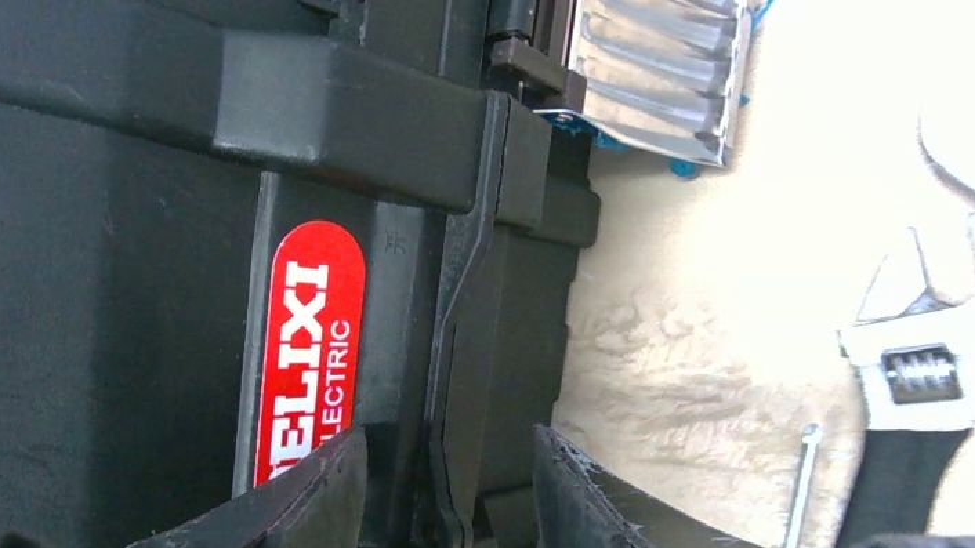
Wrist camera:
The red label at pixel column 321, row 272: how far in front of the fingers, along the direction the hand points? Measure in centimetres.
2.4 cm
Would a 5.9 cm advance of the TCP along its approach vector fall short of the adjustable wrench at pixel column 934, row 352? Write 1 for yes and 0 for no.
0
distance gripper fingertips→the handle at pixel column 906, row 458? Measure in centimetres.
13.6 cm
is the red label at pixel column 321, row 272 left of the jaws
Write 1 for yes and 0 for no.
1
